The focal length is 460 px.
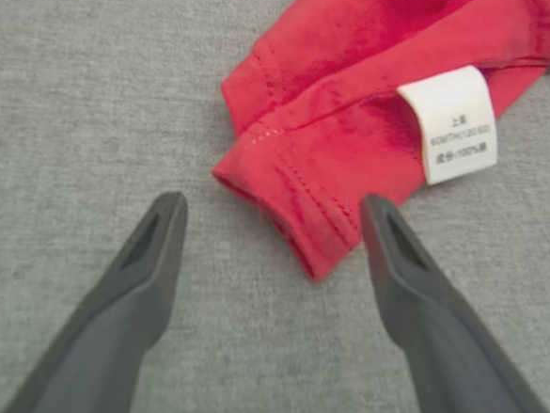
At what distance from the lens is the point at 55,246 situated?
108 millimetres

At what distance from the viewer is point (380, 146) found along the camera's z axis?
0.417 ft

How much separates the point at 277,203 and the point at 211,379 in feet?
0.13

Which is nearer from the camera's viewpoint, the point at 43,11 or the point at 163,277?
the point at 163,277

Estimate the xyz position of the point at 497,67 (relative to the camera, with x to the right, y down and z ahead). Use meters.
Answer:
(0.080, -0.050, 0.158)

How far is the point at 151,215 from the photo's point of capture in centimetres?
9.5

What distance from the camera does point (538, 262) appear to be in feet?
0.44

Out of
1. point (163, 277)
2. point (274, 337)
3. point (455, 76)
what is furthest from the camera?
point (455, 76)

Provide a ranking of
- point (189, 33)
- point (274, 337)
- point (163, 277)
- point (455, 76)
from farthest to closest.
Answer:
point (189, 33) > point (455, 76) > point (274, 337) > point (163, 277)

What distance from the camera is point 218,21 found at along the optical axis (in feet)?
0.52

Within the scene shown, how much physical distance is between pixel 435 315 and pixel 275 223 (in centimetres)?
5.5

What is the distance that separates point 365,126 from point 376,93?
1.0cm

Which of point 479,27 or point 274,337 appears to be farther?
point 479,27

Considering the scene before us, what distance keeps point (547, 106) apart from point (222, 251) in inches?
5.46

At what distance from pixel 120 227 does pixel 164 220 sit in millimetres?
25

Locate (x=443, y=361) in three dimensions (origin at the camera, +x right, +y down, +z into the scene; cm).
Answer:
(2.4, 2.2, 6.7)

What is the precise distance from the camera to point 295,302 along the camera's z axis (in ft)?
0.37

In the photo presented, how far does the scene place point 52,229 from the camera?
10.9cm

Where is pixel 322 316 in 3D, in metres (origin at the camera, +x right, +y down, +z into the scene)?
(0.012, 0.026, 0.114)

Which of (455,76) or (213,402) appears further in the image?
(455,76)

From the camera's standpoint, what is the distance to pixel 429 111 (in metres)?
0.12

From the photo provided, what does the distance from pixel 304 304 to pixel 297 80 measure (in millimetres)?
59

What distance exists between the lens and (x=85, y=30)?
0.14 meters
